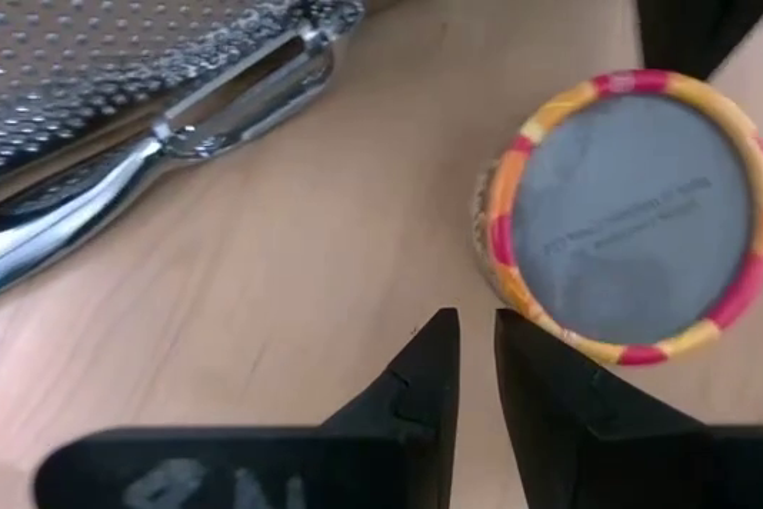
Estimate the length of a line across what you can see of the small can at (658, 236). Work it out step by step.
Real size ≈ 6.1 cm
Opposite edges: (526, 121), (744, 311)
Size in pixels = √((744 - 526)² + (311 - 121)²) = 289 px
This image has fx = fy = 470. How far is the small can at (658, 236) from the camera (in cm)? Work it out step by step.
Depth = focal length × real size / size in pixels = 470 × 6.1 / 289 = 9.9 cm
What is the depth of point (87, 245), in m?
0.134
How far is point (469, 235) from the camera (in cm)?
13.9
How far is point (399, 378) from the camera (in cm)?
7.1
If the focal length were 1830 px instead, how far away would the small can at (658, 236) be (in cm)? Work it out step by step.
Depth = focal length × real size / size in pixels = 1830 × 6.1 / 289 = 38.6 cm
